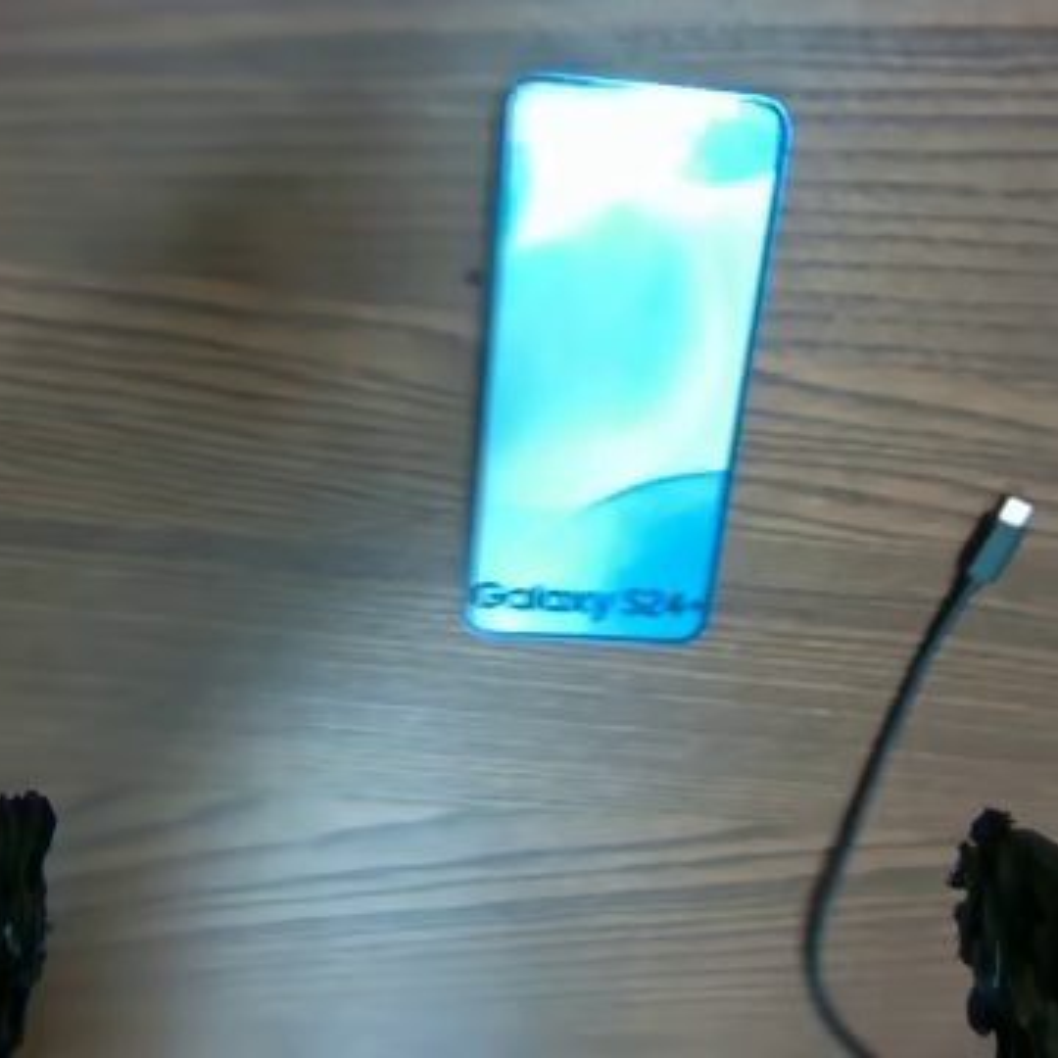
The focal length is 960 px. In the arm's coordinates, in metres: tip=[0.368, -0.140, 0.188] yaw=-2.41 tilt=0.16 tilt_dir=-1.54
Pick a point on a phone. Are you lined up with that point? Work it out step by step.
Phone: at (645, 163)
Spot straight below the gripper: (447, 430)
Gap right in the image ≈ 0.053 m
Gap up in the image ≈ 0.074 m
Image right, in the arm's axes = (cos(yaw), sin(yaw)) = (cos(-2.41), sin(-2.41)) = (-0.744, -0.668)
Image up, in the arm's axes = (-sin(yaw), cos(yaw)) = (0.668, -0.744)
Move = gap right × image right + gap up × image up = 0.053 × (-0.744, -0.668) + 0.074 × (0.668, -0.744) = (0.010, -0.090) m
Goal = tip + move = (0.368, -0.140) + (0.010, -0.090) = (0.378, -0.230) m
Distance to move = √(0.010² + (-0.090)²) = 0.091 m
Lined up (within 0.02 m)? 0.091 ≥ 0.02, so no
